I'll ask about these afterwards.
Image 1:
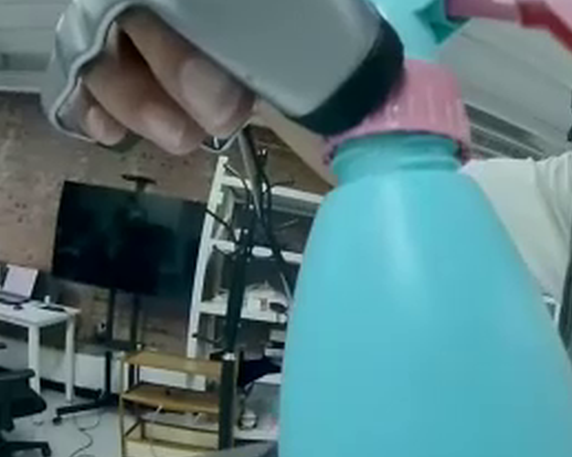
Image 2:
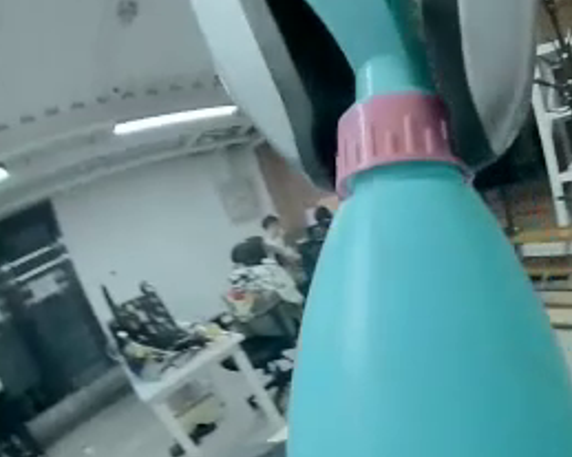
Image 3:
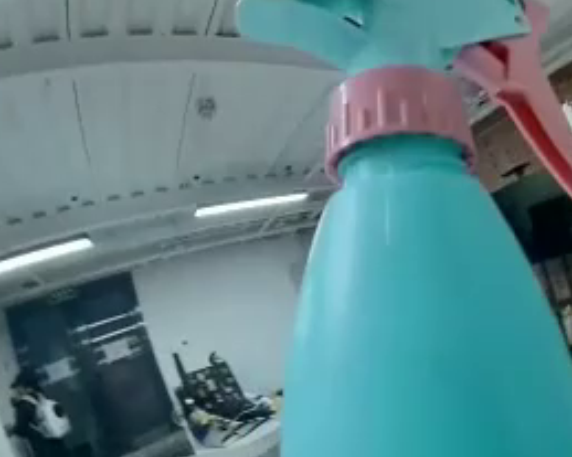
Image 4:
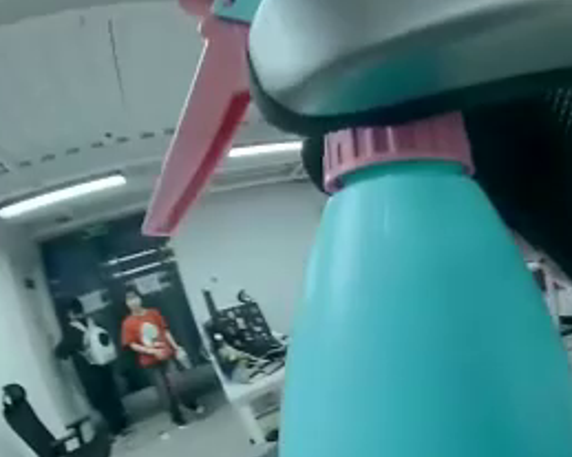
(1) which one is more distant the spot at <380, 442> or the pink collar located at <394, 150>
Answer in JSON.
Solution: {"estimate": "pink collar located at <394, 150>"}
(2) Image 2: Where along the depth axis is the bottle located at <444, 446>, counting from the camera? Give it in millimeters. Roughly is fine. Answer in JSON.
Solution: {"estimate_mm": 48}
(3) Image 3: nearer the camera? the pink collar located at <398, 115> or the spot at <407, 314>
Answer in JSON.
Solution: {"estimate": "spot at <407, 314>"}
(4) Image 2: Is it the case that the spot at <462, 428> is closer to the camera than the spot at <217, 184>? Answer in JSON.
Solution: {"estimate": true}
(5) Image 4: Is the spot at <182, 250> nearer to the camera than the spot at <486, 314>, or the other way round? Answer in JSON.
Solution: {"estimate": "spot at <486, 314>"}
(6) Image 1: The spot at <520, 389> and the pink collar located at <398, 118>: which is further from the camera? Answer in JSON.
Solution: {"estimate": "pink collar located at <398, 118>"}
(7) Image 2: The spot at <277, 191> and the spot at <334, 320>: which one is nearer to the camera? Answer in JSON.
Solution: {"estimate": "spot at <334, 320>"}
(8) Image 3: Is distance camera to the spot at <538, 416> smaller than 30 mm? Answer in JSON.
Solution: {"estimate": false}
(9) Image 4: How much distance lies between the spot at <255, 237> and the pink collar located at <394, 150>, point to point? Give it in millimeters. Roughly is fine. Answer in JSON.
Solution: {"estimate_mm": 5637}
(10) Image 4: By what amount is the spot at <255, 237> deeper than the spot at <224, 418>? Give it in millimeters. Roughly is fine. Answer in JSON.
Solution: {"estimate_mm": 1986}
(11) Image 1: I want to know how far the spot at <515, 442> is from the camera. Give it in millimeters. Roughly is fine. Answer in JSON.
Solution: {"estimate_mm": 45}
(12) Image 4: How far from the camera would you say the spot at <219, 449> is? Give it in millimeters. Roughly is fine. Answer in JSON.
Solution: {"estimate_mm": 2978}
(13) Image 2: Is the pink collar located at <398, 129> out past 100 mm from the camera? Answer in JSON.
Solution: {"estimate": false}
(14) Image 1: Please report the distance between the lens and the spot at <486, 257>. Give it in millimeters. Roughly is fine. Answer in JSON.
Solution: {"estimate_mm": 66}
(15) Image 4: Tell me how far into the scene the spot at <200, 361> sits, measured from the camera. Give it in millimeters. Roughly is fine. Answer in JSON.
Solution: {"estimate_mm": 5286}
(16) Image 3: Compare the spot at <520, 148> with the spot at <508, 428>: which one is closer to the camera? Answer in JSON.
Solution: {"estimate": "spot at <508, 428>"}
